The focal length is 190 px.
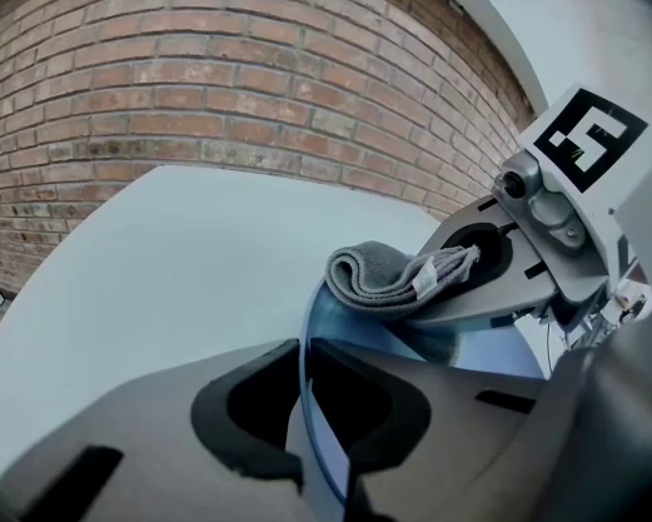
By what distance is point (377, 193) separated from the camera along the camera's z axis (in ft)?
1.91

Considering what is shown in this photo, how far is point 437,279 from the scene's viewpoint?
9.7cm

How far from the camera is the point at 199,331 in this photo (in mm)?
115

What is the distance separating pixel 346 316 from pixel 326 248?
13.3cm

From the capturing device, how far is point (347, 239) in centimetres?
28.8

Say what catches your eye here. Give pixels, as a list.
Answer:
- folded cloth (384, 277)

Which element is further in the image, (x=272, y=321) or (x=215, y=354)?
(x=272, y=321)

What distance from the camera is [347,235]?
0.30m

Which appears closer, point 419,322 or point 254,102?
point 419,322

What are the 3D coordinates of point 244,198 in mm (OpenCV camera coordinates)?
(-139, -108, 295)

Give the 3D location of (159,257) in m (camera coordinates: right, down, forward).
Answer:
(-0.161, -0.001, 0.144)

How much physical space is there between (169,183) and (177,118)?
0.582 feet

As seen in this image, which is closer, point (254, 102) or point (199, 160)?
point (254, 102)

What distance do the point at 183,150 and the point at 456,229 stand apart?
523 mm

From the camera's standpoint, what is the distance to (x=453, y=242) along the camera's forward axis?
0.14 m

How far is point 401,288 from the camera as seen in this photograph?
0.359ft

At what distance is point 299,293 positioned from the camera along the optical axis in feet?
0.58

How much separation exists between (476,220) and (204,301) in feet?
0.72
